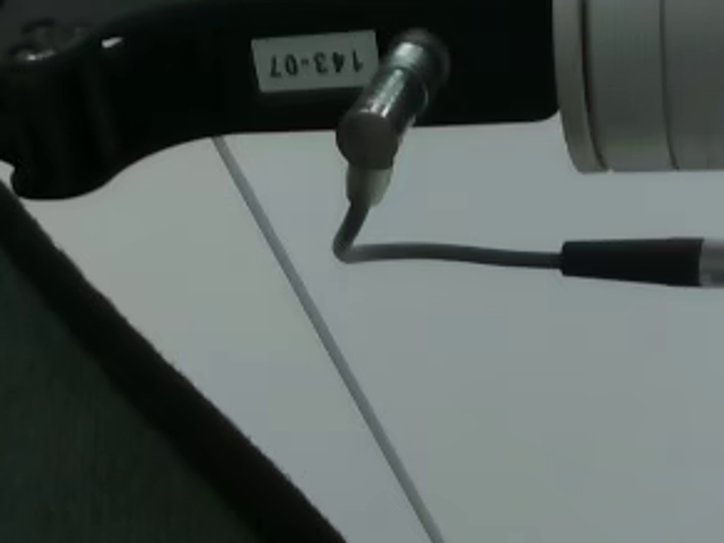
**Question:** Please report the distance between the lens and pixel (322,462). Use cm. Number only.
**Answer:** 55.7

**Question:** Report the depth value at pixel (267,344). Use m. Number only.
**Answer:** 0.555

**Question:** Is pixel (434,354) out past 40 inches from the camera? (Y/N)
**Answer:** N

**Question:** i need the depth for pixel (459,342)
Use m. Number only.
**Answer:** 0.597

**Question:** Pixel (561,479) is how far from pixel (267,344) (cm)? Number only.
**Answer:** 13.3

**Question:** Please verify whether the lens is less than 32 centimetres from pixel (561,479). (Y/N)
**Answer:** N

